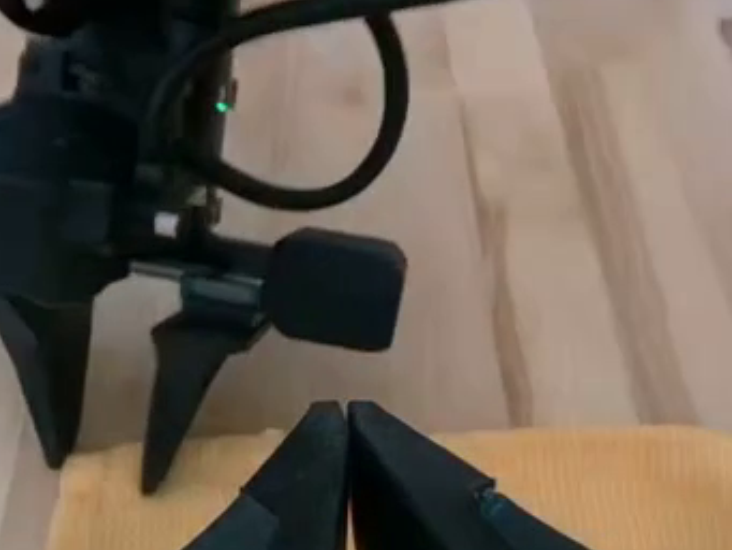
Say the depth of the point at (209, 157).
21.5 cm
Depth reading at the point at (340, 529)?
6.8 cm
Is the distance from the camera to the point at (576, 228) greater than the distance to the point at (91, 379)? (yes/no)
yes
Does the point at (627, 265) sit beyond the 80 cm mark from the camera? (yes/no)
no
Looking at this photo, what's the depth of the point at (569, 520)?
24.3 cm
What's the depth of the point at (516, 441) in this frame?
25.9 cm
